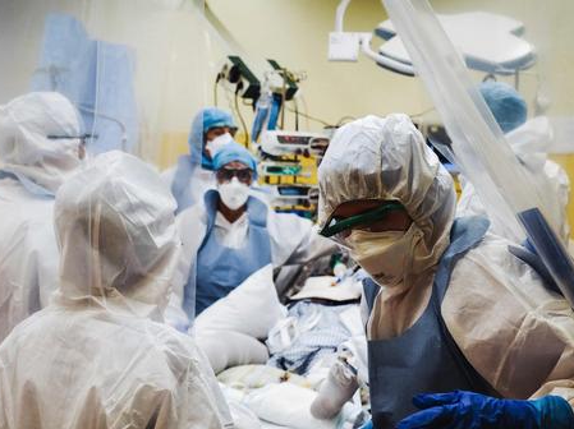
Relative to the camera, the blue latex glove @ (483, 428) sits at a depth of 153 cm.
Relative to the camera, the white face mask @ (385, 253) sits at a depth of 171 cm.
Relative to the camera, the spot at pixel (169, 0) sits at a depth of 189 cm.
Relative to the camera, the spot at pixel (155, 369) sits at a depth of 168 cm.
